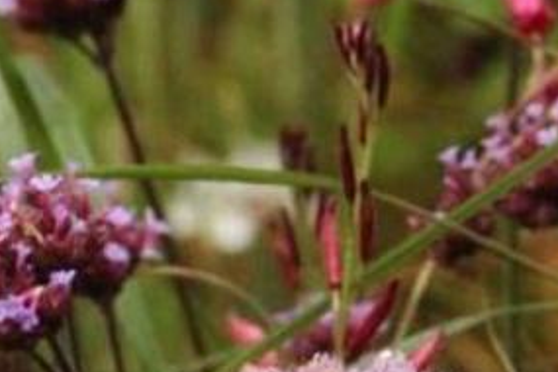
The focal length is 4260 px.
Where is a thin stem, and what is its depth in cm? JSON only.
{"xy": [149, 186], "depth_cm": 74.6}
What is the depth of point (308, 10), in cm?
108.0
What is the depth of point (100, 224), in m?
0.647
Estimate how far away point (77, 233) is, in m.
0.640
